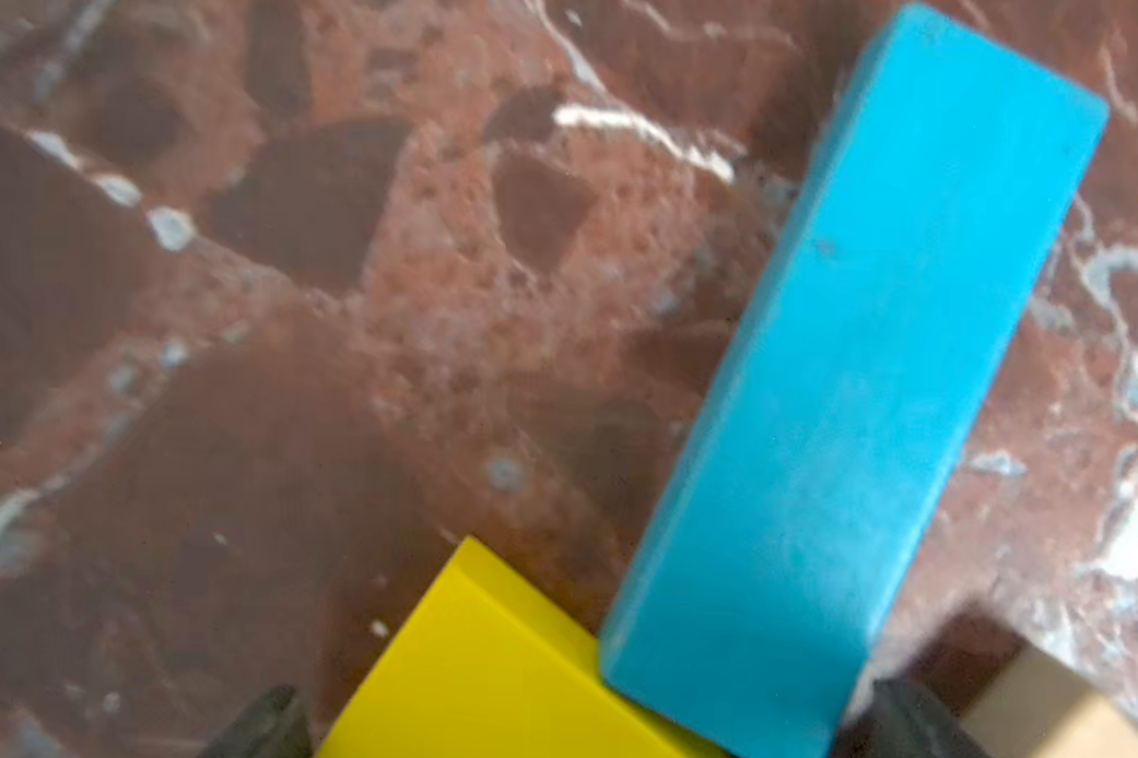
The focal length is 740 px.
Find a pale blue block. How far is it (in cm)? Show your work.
Location: (771, 566)
Edges: (697, 731), (1003, 48)
Size in pixels = √((1003 - 697)² + (731 - 48)²) = 748 px
True size ≈ 9.0 cm
Distance from the camera = focal length · true size / size in pixels = 740 · 9.0 / 748 = 8.9 cm
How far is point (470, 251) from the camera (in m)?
0.107
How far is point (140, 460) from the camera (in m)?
0.106
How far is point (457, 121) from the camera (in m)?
0.108
